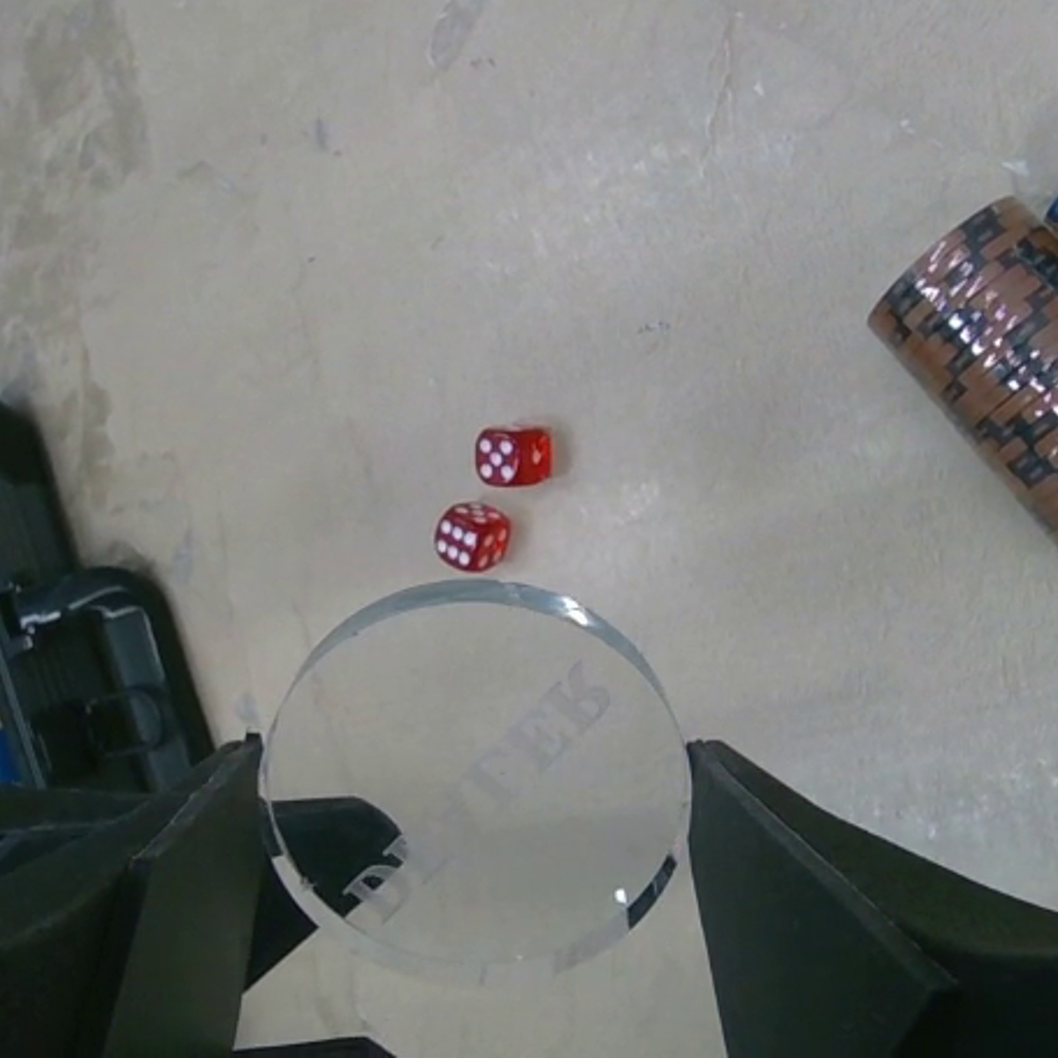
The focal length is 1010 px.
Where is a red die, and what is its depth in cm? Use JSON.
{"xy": [516, 448], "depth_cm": 30.3}
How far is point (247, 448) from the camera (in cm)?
40.0
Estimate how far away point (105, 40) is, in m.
0.407
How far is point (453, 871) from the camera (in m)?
0.146
